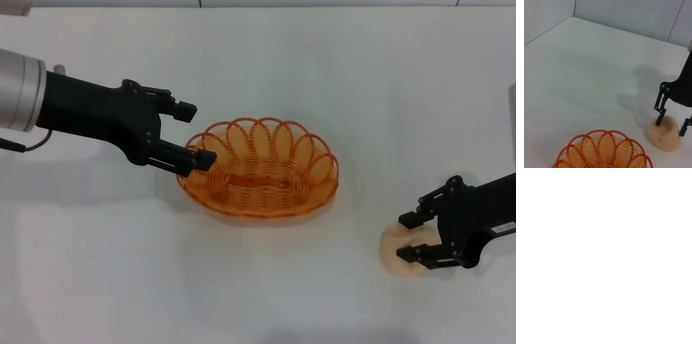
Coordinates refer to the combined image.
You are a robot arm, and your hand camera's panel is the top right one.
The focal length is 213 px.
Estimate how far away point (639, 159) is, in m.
0.318
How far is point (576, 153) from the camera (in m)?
0.316
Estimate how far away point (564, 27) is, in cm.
78.0
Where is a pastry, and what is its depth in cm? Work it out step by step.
Location: (665, 138)
Opposite edges: (648, 138), (678, 131)
Size in the image = sqrt((678 - 648)^2 + (138 - 131)^2) = 31 px
Physical size: about 5.6 cm
Distance = focal length * physical size / size in the image = 213 * 5.6 / 31 = 38.5 cm
